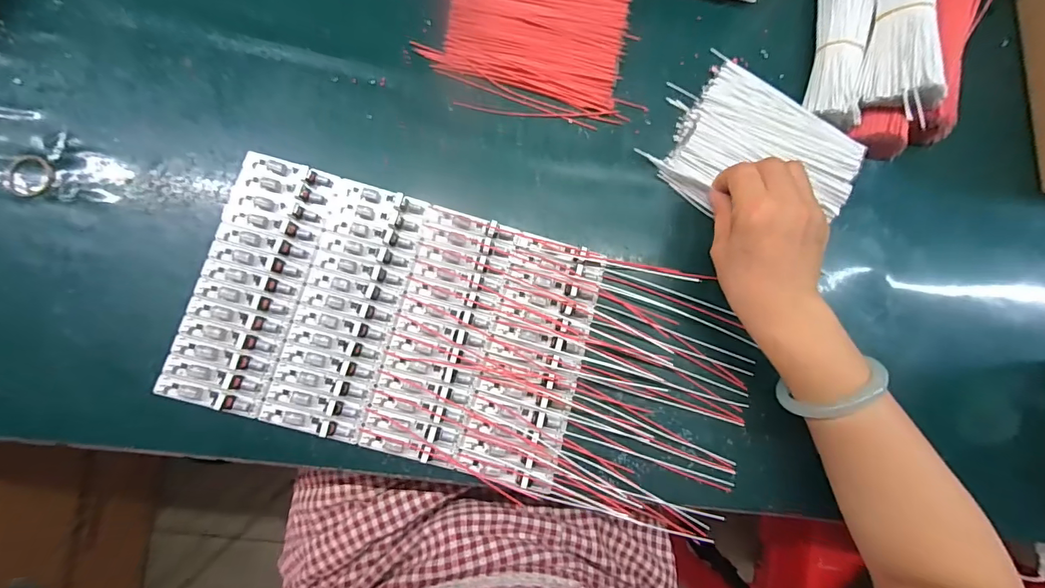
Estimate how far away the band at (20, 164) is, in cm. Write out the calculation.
Opposite edges: (5, 176), (55, 176)
True span ≈ 3.9 cm
Apparent span = 55 - 5 = 50 px
Focal length ≈ 440 px
Distance from the camera = focal length · true span / apparent span = 440 · 3.9 / 50 = 34.3 cm
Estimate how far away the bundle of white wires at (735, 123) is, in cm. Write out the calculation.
Opposite edges: (667, 98), (840, 211)
True span ≈ 17.8 cm
Apparent span = √((840 - 667)² + (211 - 98)²) = 207 px
Distance from the camera = focal length · true span / apparent span = 440 · 17.8 / 207 = 37.8 cm
